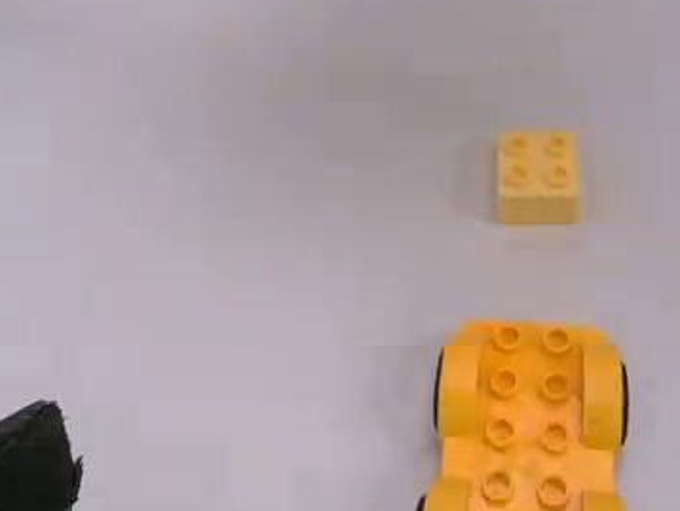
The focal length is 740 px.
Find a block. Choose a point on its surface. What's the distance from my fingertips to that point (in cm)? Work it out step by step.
Where the fingertips would meet: pixel (434, 439), depth ≈ 9.5 cm
Block: pixel (538, 177), depth ≈ 29.7 cm
Ahead = object depth - fingertip depth = 29.7 - 9.5 = 20.2 cm
Right of the fingertips ≈ 4.3 cm
Down from the fingertips ≈ -3.2 cm
Distance = sqrt(ahead^2 + right^2 + down^2) = sqrt(20.2^2 + 4.3^2 + (-3.2)^2) = 20.9 cm
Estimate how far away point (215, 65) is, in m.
0.390
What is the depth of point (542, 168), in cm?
30.0
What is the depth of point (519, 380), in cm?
23.4
